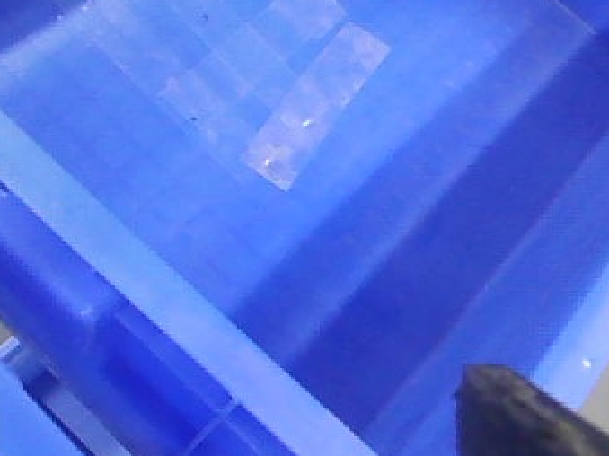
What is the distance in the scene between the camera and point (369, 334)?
1.471ft

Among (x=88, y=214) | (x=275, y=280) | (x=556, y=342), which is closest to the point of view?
(x=88, y=214)

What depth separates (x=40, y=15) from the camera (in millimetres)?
474

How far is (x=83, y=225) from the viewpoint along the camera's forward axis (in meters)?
0.240

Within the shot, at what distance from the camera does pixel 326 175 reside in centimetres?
48.7

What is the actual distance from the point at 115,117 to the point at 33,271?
221 millimetres

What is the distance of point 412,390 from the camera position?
42.0cm

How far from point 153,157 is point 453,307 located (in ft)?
0.571

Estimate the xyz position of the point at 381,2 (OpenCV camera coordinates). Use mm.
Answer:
(48, -141, 565)

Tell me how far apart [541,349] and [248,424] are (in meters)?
0.091

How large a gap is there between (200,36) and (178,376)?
0.295 meters

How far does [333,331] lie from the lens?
443 millimetres

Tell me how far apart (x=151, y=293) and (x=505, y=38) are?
40.6 centimetres

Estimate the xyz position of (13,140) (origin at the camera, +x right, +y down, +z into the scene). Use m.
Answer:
(-0.082, -0.025, 0.244)

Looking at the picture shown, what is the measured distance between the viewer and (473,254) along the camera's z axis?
49.4 centimetres

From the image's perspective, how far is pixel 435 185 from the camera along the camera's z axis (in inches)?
20.04

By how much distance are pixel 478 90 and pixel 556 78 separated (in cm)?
5.8

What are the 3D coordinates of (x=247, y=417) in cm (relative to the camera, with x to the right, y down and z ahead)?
(-1.6, 5.2, 24.1)

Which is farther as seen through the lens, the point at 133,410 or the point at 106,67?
the point at 106,67

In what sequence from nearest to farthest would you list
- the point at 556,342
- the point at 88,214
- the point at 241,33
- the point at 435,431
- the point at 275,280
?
1. the point at 88,214
2. the point at 556,342
3. the point at 435,431
4. the point at 275,280
5. the point at 241,33

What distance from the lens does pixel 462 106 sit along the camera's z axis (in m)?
0.544

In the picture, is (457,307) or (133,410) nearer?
(133,410)

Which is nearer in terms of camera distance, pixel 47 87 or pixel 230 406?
pixel 230 406
